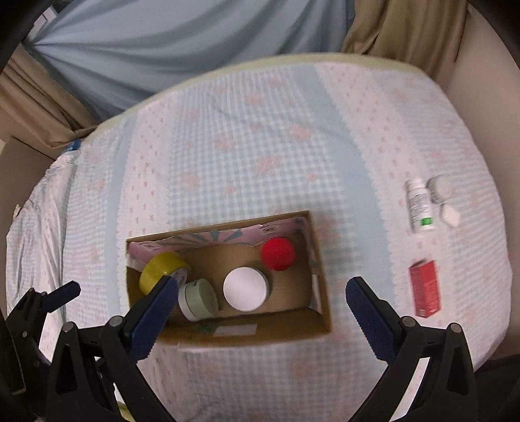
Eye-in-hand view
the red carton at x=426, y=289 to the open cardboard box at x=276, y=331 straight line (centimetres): 26.3
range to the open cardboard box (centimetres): 24.7
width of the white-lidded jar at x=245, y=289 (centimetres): 6.7
